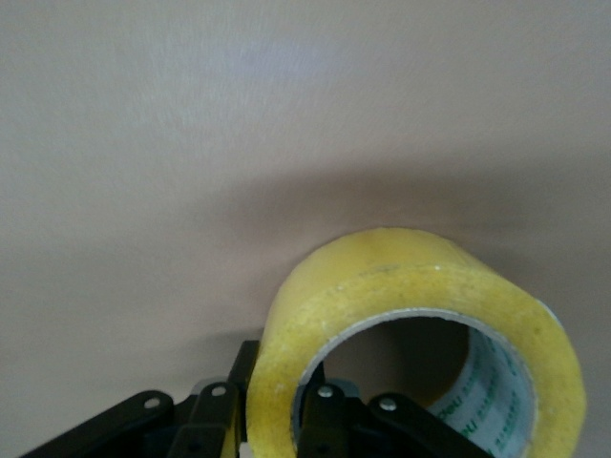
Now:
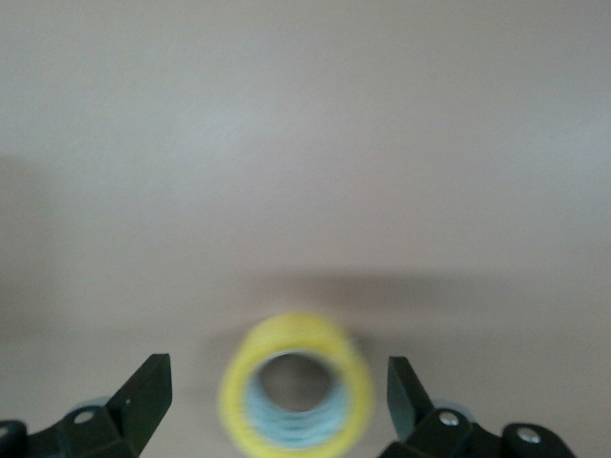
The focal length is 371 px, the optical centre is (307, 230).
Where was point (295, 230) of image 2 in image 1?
[307, 65]
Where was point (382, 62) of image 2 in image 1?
out of view
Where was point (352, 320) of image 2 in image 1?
[466, 232]
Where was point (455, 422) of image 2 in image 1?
on the gripper
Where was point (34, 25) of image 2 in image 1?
out of view
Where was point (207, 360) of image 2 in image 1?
[203, 356]
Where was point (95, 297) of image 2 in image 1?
out of view
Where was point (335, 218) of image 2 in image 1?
[391, 13]
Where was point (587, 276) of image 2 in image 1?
out of view
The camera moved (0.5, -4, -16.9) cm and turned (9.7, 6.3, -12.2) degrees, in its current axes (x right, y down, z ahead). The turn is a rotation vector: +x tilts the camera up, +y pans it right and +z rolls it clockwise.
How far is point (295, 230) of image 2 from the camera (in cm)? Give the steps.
Match in image 1: (307, 65)
Lens distortion: small
With the camera's turn undone = (307, 65) rotated by (-9.7, -6.3, 12.2) degrees = (294, 134)
Disparity in y = 134 - 230 = -96 px
Pixels from centre = 134 - 230 = -96 px
Depth = (focal length × move down - pixels from centre × move ahead) / disparity = (371 × (-4) - (-96) × (-16.9)) / (-96) = (-1484 - 1622.4) / (-96) = -3106.4 / (-96) = 32.4 cm
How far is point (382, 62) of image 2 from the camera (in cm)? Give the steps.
Match in image 1: out of view, so can't triangulate
Depth by eye ≈ 30.9 cm
